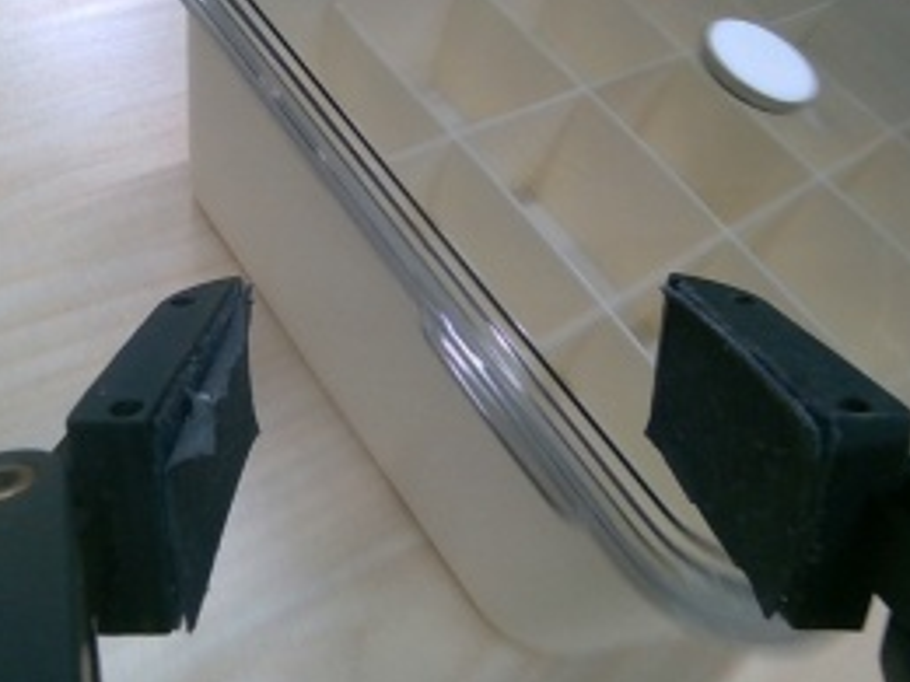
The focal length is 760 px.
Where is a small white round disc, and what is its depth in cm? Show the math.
Pixel: (761, 64)
Endpoints: (715, 22), (797, 104)
Apparent size = √((797 − 715)² + (104 − 22)²) = 116 px
Real size ≈ 4.4 cm
Distance = focal length × real size ÷ apparent size = 760 × 4.4 ÷ 116 = 28.8 cm
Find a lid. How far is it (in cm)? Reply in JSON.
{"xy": [460, 15], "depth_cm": 26.8}
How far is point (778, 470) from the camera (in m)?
0.075
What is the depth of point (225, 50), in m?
0.171
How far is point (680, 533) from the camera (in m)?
0.107
